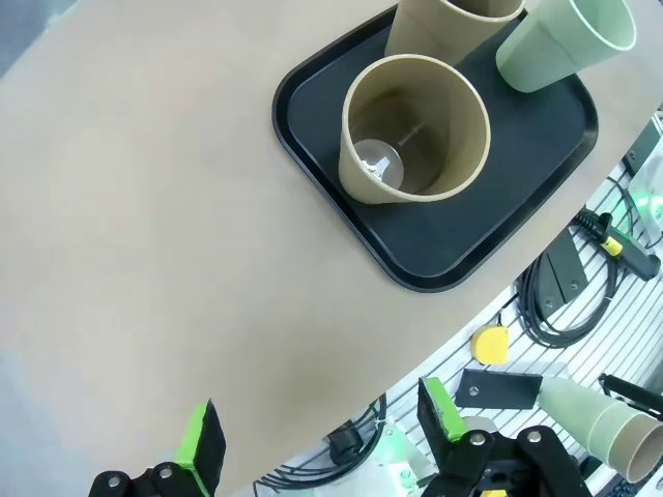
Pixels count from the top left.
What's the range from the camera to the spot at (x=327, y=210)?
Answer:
approximately 13.5 inches
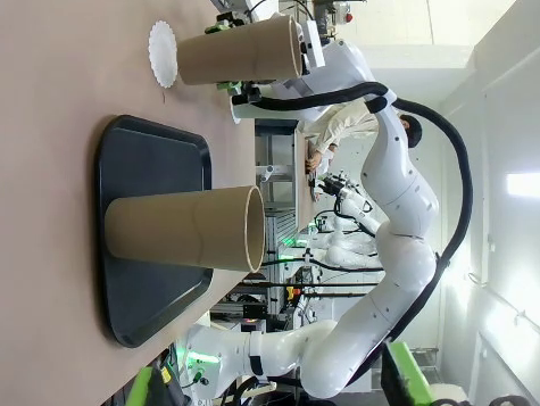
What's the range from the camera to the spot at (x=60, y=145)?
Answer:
approximately 13.3 inches
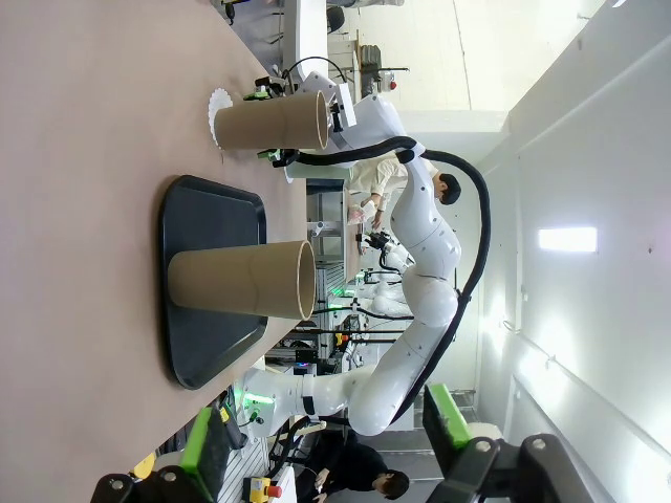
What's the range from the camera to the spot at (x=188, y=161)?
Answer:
approximately 17.6 inches
